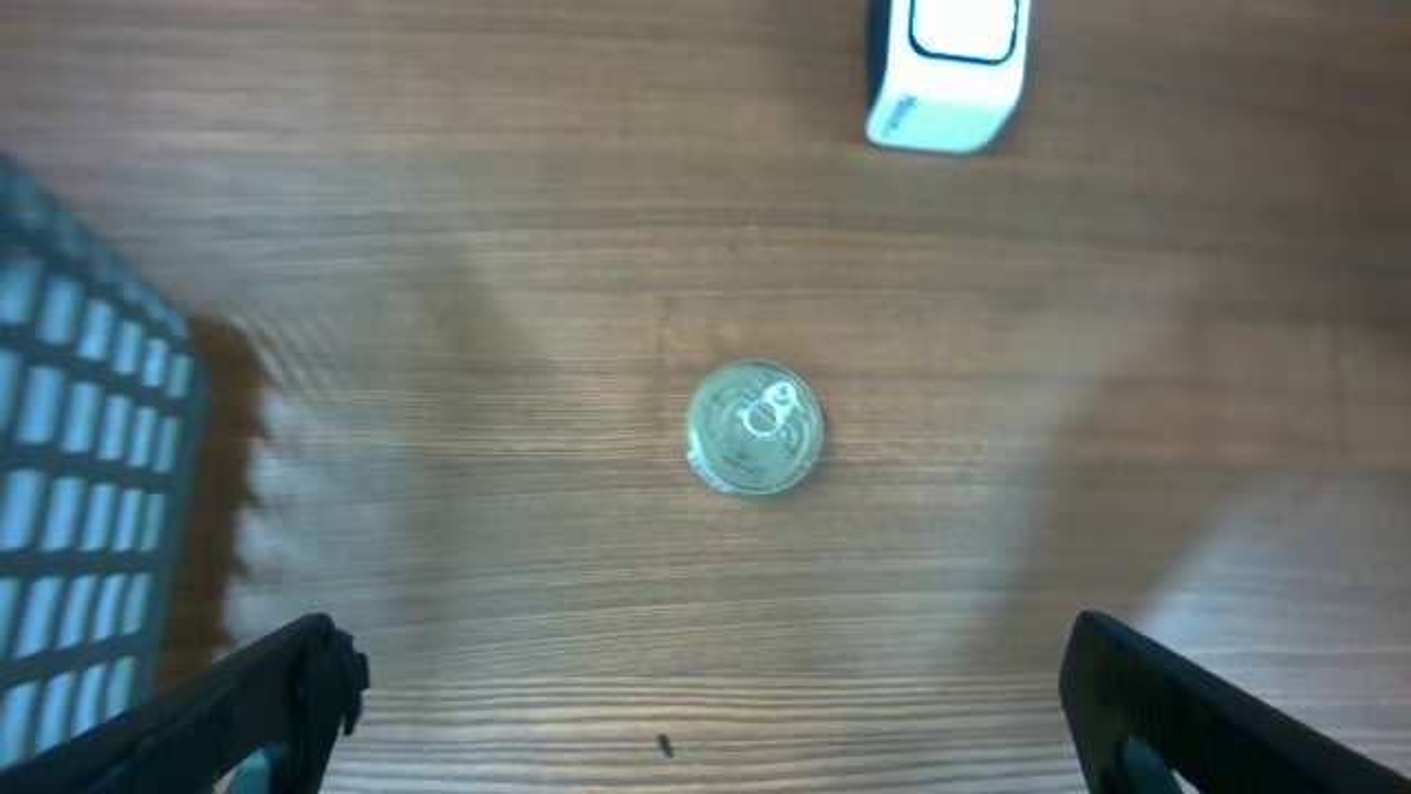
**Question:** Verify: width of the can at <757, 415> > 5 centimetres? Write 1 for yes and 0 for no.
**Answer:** 1

